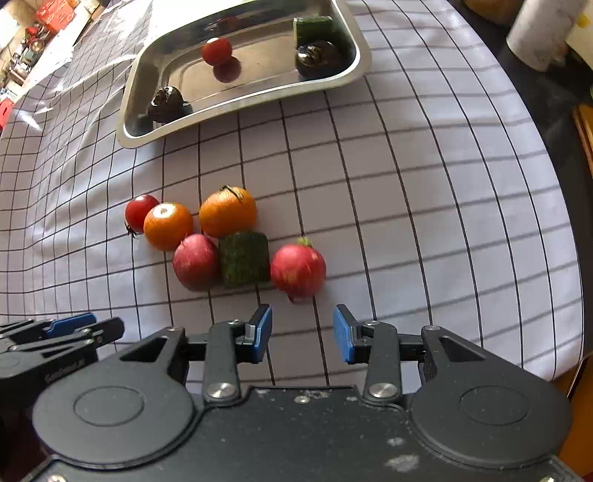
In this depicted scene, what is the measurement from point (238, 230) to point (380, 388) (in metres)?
0.151

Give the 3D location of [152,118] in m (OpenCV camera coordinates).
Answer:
(-0.154, -0.128, 0.231)

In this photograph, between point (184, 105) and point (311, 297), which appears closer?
point (311, 297)

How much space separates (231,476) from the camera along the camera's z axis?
0.033 meters

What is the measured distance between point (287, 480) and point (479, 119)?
0.279 m

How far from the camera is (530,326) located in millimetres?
165

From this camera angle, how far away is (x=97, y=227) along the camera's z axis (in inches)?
9.59

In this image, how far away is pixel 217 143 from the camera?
0.764 feet

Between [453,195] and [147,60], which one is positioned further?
[147,60]

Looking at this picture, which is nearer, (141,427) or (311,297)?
(141,427)

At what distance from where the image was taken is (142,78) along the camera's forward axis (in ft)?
0.796

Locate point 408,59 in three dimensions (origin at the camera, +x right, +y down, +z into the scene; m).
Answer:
(0.106, -0.185, 0.219)

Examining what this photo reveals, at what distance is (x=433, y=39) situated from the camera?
0.719 ft

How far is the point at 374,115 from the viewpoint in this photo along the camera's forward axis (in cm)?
21.4

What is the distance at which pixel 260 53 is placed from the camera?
246 millimetres

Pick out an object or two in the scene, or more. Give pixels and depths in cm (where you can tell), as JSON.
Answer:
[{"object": "white cup", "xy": [537, 33]}, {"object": "smaller red fruit", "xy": [298, 268], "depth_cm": 17.1}]

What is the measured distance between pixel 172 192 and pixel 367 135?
179 millimetres

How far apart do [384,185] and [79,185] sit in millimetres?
356
